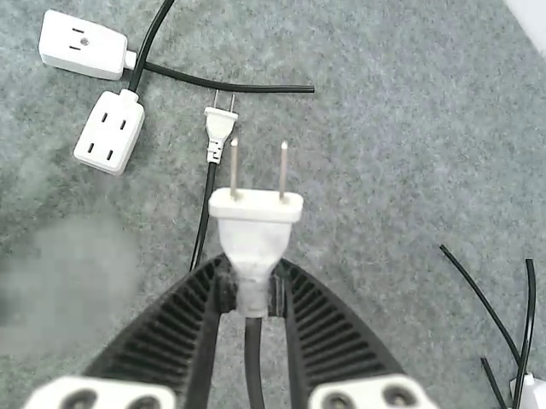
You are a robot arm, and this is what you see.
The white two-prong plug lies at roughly 11.4 centimeters from the camera.
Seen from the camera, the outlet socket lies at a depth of 24.7 centimeters.
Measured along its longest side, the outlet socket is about 5.6 centimeters.
